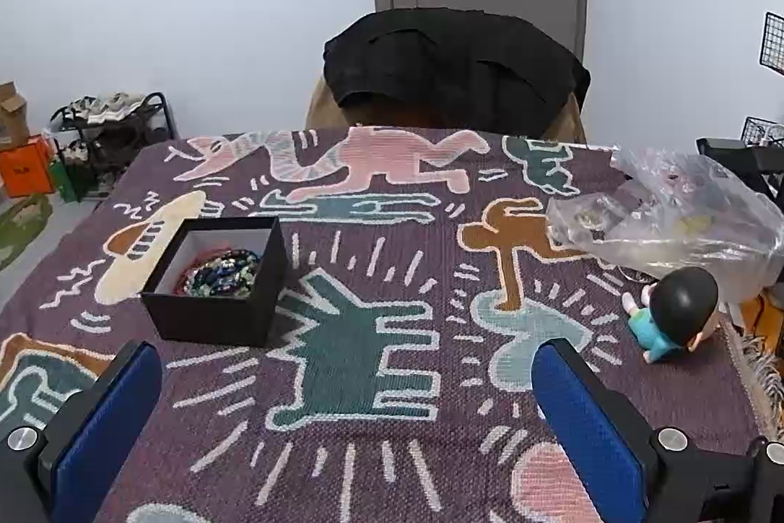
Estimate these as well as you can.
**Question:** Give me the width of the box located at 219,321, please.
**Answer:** 4.9 inches.

